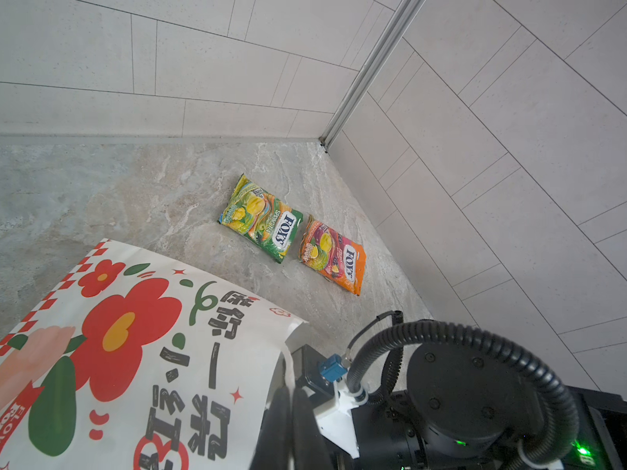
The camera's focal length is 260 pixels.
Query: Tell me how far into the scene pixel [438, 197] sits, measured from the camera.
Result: 67.9 cm.
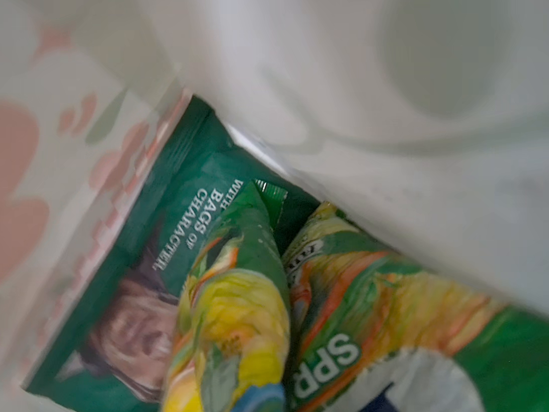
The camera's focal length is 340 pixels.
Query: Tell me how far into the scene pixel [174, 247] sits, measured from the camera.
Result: 16.8 cm.
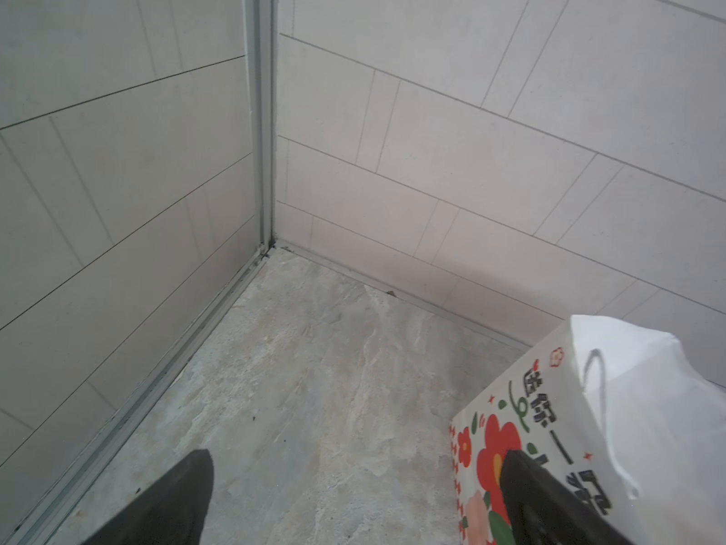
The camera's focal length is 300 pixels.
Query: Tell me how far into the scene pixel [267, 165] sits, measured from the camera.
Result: 53.5 cm.
